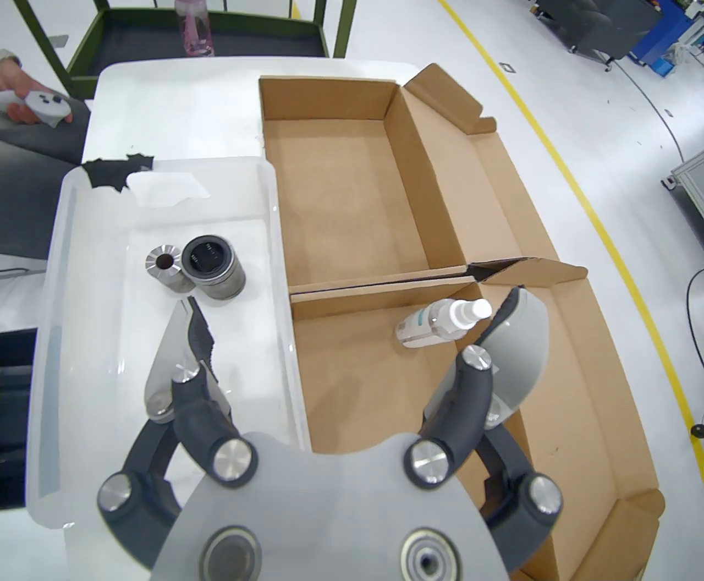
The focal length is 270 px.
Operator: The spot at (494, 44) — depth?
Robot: 77.6 in.
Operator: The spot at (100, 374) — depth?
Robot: 10.1 in.
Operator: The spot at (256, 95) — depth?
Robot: 17.2 in.
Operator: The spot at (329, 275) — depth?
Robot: 13.6 in.
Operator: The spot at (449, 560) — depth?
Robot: 1.7 in.
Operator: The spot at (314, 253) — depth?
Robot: 13.9 in.
